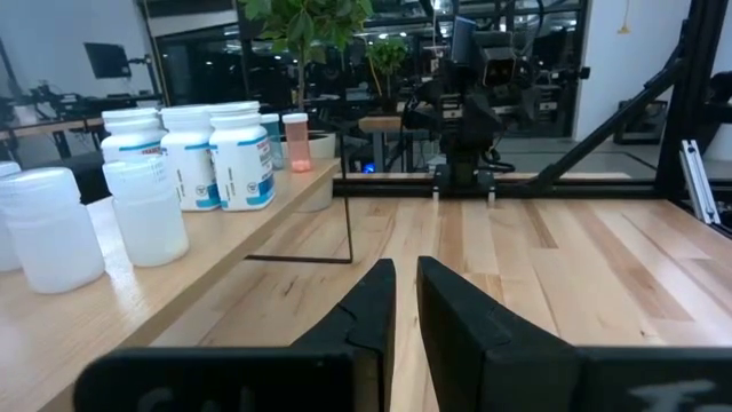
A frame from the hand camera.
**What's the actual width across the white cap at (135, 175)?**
Around 3.2 centimeters across.

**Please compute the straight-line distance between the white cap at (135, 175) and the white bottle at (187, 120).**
Around 9.8 centimeters.

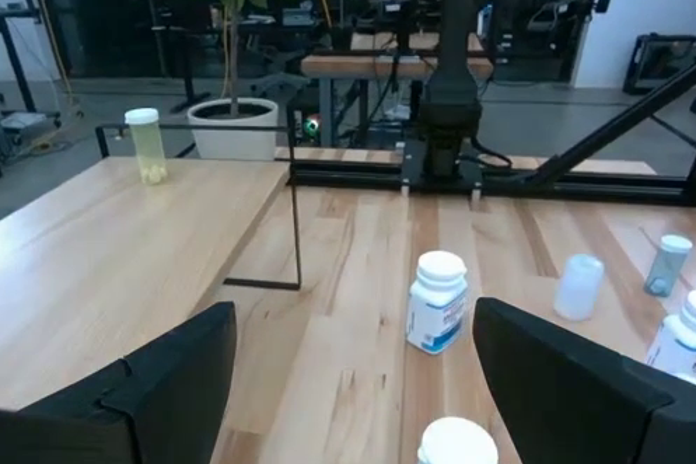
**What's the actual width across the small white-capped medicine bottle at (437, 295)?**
Around 5.0 centimeters across.

